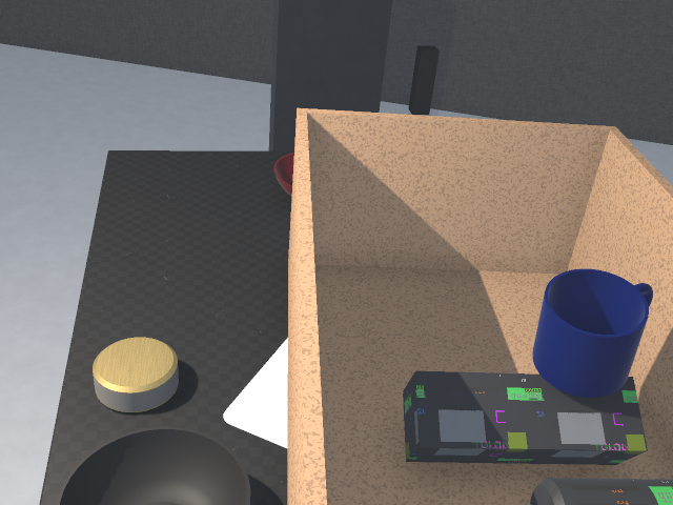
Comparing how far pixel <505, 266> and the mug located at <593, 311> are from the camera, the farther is pixel <505, 266>.
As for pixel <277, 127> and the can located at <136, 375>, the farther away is pixel <277, 127>.
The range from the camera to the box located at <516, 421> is 670 millimetres.
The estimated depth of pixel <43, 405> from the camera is 1924 millimetres.
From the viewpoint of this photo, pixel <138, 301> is 892 millimetres away.
